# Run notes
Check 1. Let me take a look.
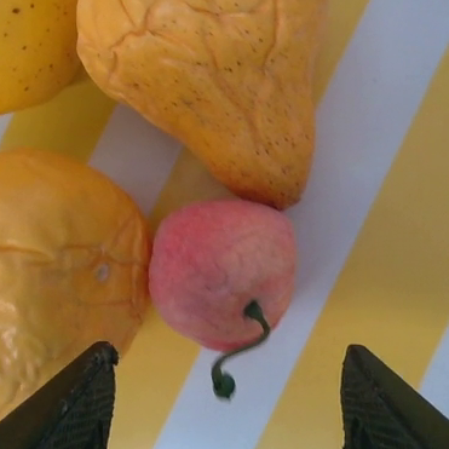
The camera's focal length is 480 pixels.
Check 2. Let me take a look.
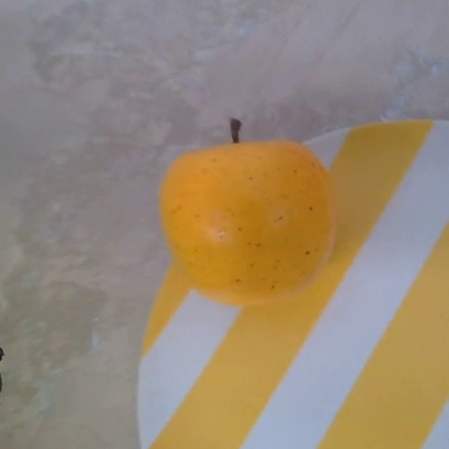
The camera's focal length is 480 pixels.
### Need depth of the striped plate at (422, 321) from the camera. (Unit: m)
0.216

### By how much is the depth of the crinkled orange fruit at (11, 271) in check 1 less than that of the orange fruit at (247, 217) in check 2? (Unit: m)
0.080

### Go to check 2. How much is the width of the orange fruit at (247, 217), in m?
0.071

